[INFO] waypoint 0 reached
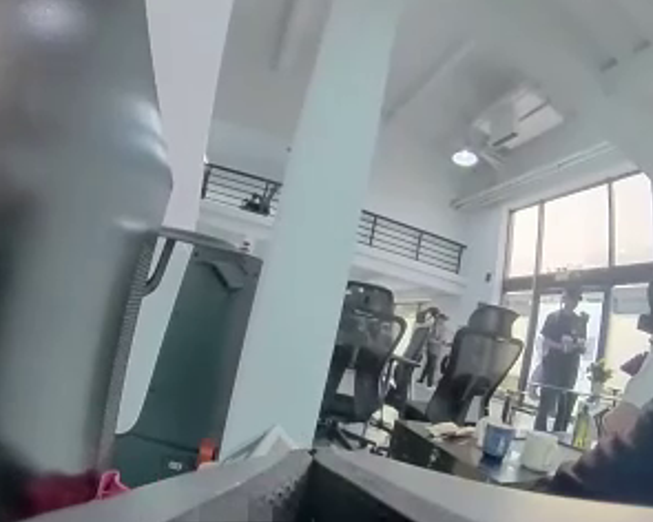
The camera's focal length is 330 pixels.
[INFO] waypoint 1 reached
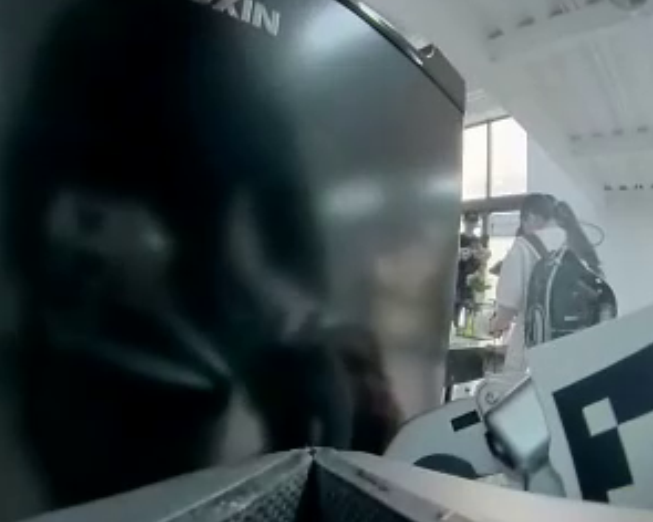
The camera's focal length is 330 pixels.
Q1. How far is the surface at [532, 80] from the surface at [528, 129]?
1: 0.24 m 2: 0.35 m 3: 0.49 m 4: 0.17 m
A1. 3

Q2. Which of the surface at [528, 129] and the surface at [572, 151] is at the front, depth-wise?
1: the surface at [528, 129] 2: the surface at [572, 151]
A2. 1

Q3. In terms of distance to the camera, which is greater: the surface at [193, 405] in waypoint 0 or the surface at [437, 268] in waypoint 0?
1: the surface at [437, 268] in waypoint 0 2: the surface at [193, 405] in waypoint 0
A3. 1

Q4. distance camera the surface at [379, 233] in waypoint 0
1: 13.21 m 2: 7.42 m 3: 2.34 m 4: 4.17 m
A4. 2

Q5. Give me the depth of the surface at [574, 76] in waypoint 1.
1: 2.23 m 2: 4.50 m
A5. 1

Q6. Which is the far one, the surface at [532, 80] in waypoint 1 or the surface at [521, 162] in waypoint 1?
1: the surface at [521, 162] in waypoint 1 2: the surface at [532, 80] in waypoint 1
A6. 1

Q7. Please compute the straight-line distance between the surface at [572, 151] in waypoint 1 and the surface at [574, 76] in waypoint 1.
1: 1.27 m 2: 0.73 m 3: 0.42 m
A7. 1

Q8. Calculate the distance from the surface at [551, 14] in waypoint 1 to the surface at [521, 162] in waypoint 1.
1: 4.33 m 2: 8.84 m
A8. 1

